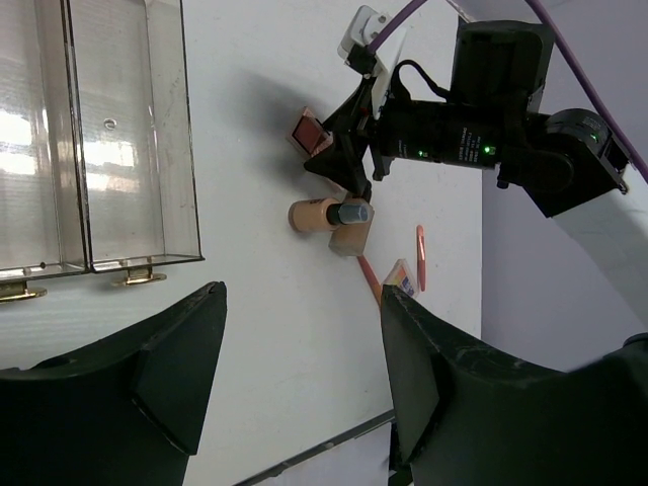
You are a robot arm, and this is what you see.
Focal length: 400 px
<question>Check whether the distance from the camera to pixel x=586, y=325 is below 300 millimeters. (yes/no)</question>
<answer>No.</answer>
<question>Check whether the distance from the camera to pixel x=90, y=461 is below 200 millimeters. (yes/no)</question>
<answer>Yes.</answer>
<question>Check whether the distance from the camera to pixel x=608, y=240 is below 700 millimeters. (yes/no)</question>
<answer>Yes.</answer>
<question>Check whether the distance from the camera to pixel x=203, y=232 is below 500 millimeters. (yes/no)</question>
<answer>Yes.</answer>
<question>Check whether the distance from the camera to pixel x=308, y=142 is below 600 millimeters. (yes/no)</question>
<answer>Yes.</answer>
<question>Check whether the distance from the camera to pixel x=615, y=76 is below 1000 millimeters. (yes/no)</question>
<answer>Yes.</answer>
